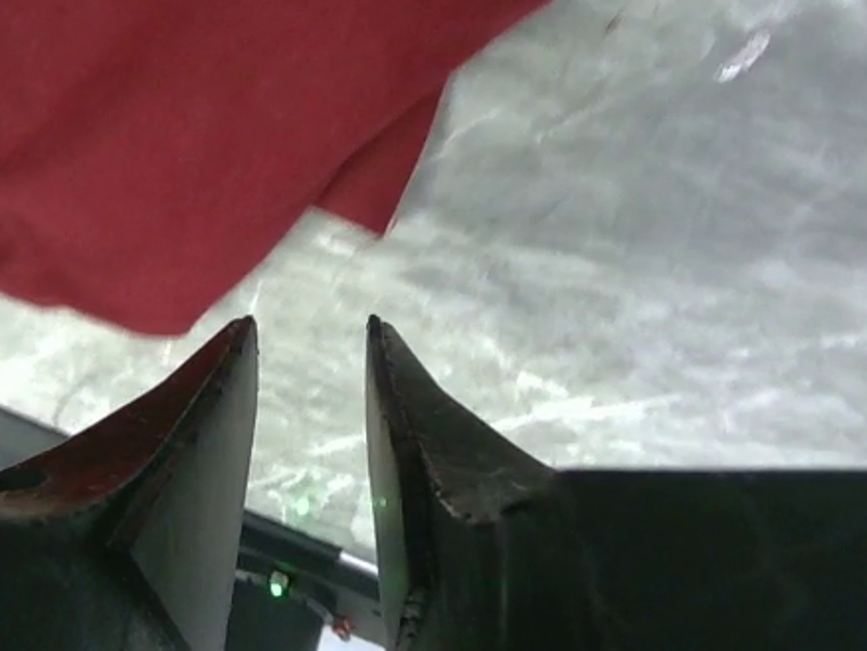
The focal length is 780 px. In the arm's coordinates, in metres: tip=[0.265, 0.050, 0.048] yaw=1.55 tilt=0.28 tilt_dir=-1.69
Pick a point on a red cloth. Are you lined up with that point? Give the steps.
Red cloth: pixel (50, 36)
Going straight down, the gripper lands at: (354, 220)
Error right in the picture ≈ -0.068 m
Error up in the picture ≈ 0.032 m
Picture right, in the arm's axes = (cos(yaw), sin(yaw)) = (cos(1.55), sin(1.55)) = (0.021, 1.000)
Picture up, in the arm's axes = (-sin(yaw), cos(yaw)) = (-1.000, 0.021)
Move = error right × picture right + error up × picture up = -0.068 × (0.021, 1.000) + 0.032 × (-1.000, 0.021) = (-0.033, -0.067) m
Goal = tip + move = (0.265, 0.050) + (-0.033, -0.067) = (0.232, -0.017) m
Distance to move = √((-0.033)² + (-0.067)²) = 0.075 m
Lined up (within 0.02 m)? 0.075 ≥ 0.02, so no
